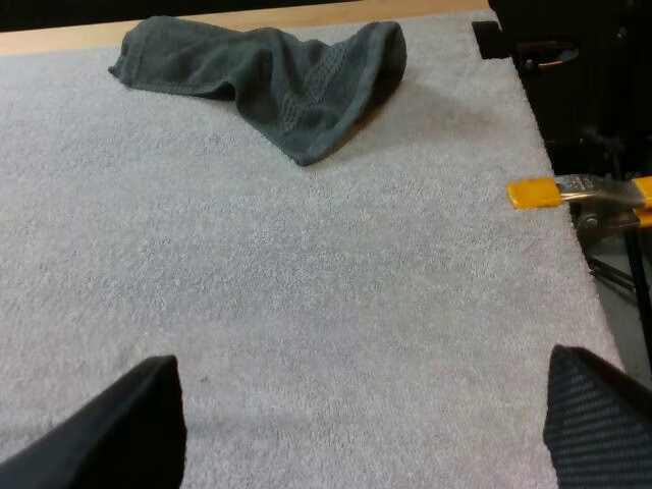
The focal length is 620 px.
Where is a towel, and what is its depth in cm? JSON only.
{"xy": [302, 92], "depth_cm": 51.4}
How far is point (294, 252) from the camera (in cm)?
41.0
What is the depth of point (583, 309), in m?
0.362
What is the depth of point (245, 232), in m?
0.425
